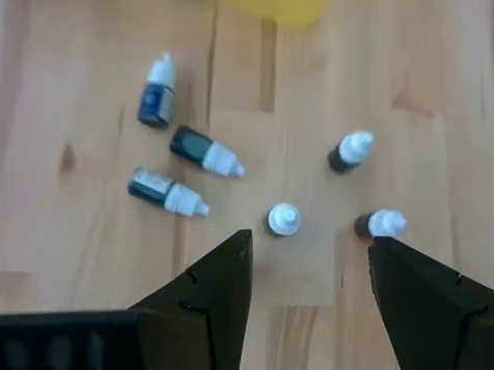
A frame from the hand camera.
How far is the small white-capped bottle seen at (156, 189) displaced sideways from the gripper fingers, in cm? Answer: 8.4 centimetres to the left
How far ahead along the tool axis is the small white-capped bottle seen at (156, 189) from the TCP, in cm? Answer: around 8.4 centimetres
